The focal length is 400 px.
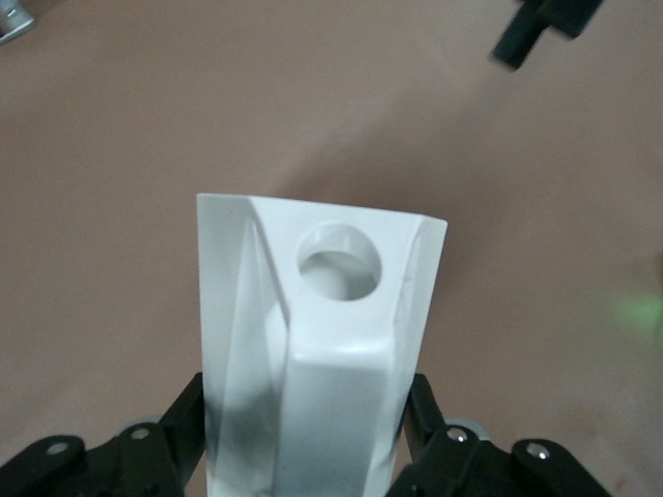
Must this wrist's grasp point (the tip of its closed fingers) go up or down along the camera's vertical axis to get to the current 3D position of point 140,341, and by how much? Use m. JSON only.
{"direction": "down", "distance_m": 0.037}

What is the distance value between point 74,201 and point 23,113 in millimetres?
116

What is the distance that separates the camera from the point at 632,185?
696 millimetres

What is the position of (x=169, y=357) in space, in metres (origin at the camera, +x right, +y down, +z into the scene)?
(-0.188, 0.119, 0.455)

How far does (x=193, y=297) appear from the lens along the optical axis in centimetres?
47.3

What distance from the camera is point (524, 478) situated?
0.100 meters

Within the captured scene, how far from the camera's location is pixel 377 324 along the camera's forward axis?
96mm

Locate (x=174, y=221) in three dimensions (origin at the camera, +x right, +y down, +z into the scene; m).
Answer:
(-0.192, -0.038, 0.481)

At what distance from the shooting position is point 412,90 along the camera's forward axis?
1.984ft

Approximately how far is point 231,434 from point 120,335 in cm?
38.9

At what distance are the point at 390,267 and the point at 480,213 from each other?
54.0cm

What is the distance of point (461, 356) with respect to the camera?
55.4 cm

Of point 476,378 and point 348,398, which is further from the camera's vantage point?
point 476,378

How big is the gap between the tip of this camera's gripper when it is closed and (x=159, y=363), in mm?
349

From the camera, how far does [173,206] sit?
1.585 ft

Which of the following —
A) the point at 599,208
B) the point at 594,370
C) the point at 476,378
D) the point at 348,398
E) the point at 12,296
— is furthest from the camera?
the point at 599,208

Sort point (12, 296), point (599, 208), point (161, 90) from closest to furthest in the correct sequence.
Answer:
point (12, 296) < point (161, 90) < point (599, 208)

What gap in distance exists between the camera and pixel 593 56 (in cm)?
71.9

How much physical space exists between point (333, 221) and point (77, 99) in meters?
0.506

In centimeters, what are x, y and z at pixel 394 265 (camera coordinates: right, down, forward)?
(1.5, 0.3, 10.5)

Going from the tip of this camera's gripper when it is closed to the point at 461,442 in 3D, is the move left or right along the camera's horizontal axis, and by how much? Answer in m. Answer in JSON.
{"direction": "right", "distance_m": 0.045}

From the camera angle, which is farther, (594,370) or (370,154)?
(594,370)

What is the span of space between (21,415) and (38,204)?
224 millimetres

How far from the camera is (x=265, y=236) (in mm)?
102

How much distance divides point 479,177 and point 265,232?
572 millimetres

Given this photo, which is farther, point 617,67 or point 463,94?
point 617,67

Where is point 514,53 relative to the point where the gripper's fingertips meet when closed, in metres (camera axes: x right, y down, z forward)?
(0.166, -0.236, 0.181)
